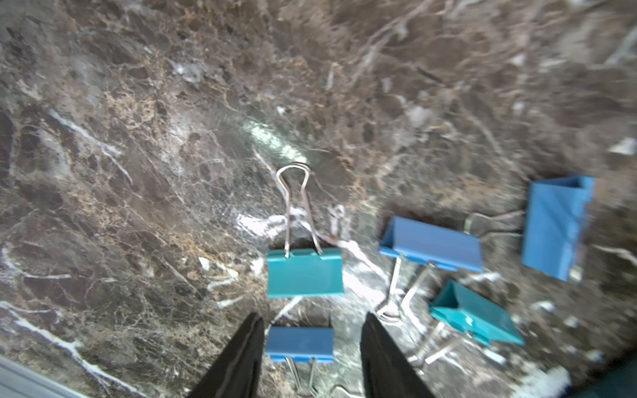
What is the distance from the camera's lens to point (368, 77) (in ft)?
0.39

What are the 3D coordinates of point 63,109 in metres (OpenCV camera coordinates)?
(-0.153, -0.052, 0.138)

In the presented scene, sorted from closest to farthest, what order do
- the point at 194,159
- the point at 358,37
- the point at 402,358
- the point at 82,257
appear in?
the point at 402,358 → the point at 358,37 → the point at 194,159 → the point at 82,257

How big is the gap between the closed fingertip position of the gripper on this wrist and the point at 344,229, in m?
0.07

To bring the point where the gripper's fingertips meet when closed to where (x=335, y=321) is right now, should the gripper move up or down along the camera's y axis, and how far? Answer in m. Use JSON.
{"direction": "down", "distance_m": 0.038}

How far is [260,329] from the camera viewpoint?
0.09 metres

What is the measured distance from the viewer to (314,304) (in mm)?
169

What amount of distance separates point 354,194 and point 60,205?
20.7 centimetres

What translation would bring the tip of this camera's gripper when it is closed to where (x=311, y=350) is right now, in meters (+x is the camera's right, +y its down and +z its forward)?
(0.000, 0.052, 0.066)

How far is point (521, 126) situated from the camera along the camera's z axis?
120mm

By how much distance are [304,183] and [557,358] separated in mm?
225

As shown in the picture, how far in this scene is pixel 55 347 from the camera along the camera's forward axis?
0.679 ft

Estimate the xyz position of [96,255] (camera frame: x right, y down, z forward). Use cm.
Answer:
(-16.3, 4.0, 17.0)

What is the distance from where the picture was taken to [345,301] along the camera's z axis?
0.17m

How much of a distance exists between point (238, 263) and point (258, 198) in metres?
0.05

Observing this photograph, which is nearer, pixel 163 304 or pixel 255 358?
pixel 255 358

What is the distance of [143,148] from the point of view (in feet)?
0.46

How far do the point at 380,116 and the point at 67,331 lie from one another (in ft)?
1.01

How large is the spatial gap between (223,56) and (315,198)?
0.09 metres

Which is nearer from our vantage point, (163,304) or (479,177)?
(479,177)

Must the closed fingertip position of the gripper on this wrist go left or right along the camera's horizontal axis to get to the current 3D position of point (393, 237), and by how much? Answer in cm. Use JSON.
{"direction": "right", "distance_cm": 5.0}

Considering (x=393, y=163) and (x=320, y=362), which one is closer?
(x=393, y=163)

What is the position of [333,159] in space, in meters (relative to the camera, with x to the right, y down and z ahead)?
(0.014, -0.022, 0.134)

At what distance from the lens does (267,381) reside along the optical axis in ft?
0.65

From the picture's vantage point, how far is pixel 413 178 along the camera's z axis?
134 mm

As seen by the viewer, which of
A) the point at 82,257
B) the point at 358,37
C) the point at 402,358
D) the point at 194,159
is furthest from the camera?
the point at 82,257

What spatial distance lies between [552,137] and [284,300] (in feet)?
0.62
